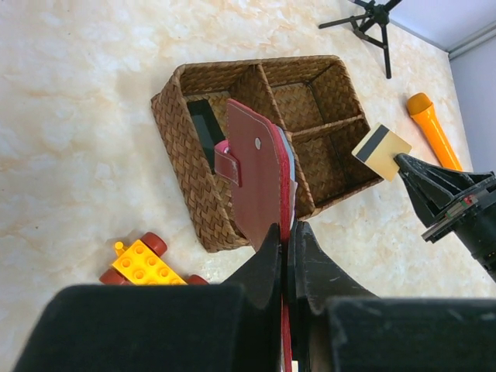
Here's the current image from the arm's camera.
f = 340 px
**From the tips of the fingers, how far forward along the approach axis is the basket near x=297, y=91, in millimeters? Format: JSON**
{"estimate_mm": 367}

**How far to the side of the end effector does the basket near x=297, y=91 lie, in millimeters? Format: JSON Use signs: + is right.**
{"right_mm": 7}

